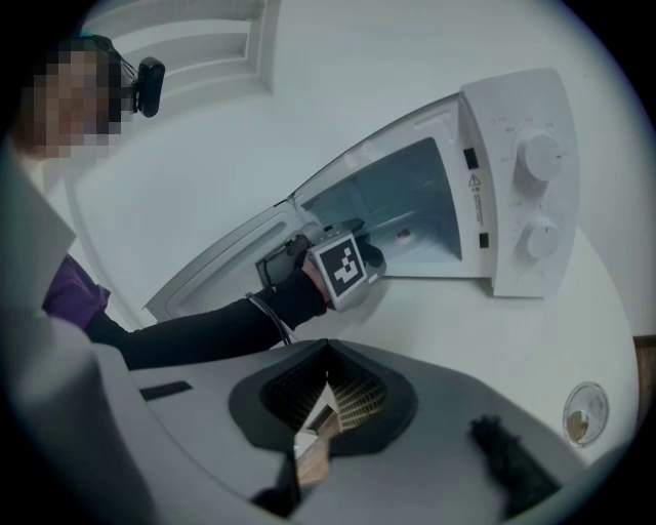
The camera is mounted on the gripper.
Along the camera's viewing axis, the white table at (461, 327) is 0.17 metres out.
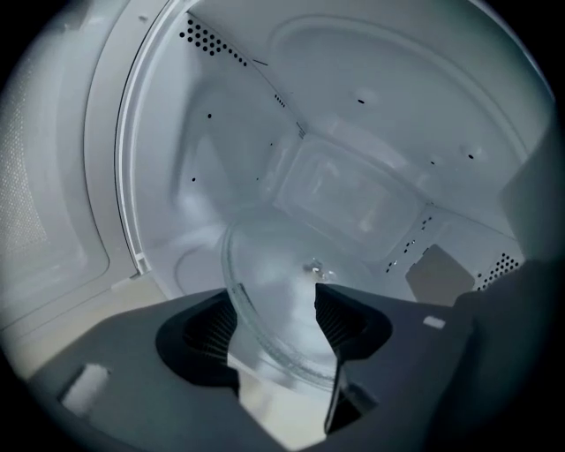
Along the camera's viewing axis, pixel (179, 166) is 0.09 metres out.
